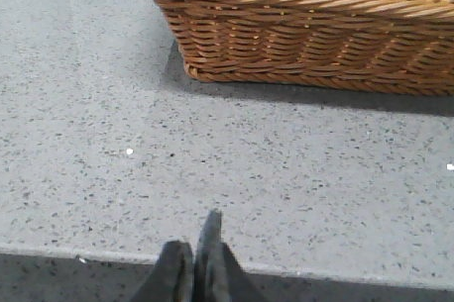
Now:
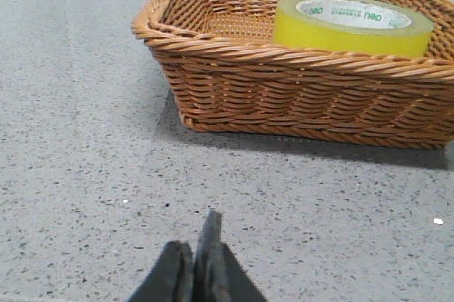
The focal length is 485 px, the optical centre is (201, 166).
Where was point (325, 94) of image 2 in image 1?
[335, 38]
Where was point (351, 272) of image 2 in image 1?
[361, 219]
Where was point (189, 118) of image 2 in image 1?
[194, 68]
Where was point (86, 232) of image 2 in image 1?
[90, 182]
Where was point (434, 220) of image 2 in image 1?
[447, 166]
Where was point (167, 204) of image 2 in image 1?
[172, 154]
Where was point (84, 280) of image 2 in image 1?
[90, 229]
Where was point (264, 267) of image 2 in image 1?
[272, 215]
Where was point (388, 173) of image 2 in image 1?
[399, 121]
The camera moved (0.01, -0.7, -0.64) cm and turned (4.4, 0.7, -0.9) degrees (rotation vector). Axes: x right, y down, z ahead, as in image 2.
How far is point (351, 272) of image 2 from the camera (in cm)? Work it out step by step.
Same point in image 1: (361, 219)
Lens distortion: small
Without the rotation = (361, 219) rotated by (-4.4, -0.7, 0.9) degrees = (355, 259)
Disparity in y = 259 − 272 = -13 px
Pixels from centre = 259 − 166 = 93 px
Depth = (focal length × move down − pixels from centre × move ahead) ÷ disparity = (485 × (-0.7) − 93 × (-0.64)) ÷ (-13) = (-339.5 − (-59.52)) ÷ (-13) = -279.98 ÷ (-13) = 21.5 cm
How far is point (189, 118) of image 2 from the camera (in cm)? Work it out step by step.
Same point in image 1: (194, 68)
Lens distortion: small
Without the rotation = (194, 68) rotated by (-4.4, -0.7, 0.9) degrees = (189, 106)
Disparity in y = 106 − 118 = -12 px
Pixels from centre = 106 − 166 = -60 px
Depth = (focal length × move down − pixels from centre × move ahead) ÷ disparity = (485 × (-0.7) − (-60) × (-0.64)) ÷ (-12) = (-339.5 − 38.4) ÷ (-12) = -377.9 ÷ (-12) = 31.5 cm
